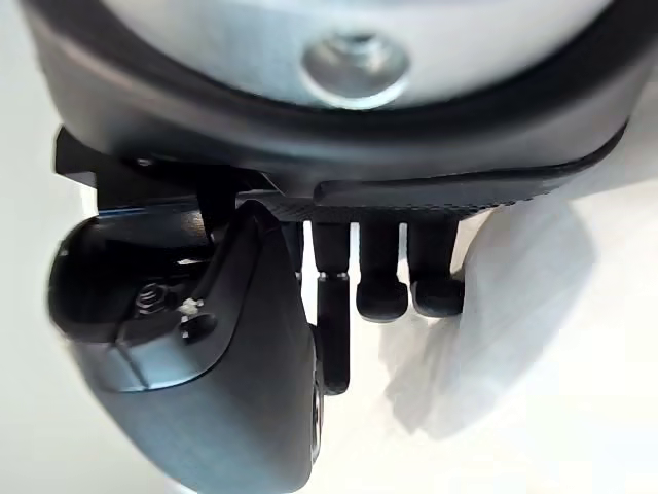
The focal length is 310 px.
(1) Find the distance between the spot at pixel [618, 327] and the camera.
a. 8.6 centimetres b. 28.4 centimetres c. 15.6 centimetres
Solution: a
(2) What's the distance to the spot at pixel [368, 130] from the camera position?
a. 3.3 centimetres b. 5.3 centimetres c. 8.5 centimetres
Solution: b
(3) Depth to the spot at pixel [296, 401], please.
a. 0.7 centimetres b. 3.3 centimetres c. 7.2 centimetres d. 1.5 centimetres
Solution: c
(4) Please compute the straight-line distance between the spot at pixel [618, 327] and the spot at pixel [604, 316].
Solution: 0.4 centimetres.
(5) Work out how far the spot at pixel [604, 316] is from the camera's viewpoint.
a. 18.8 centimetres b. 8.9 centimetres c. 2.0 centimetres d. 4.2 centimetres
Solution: b
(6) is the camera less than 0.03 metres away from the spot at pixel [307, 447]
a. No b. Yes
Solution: a
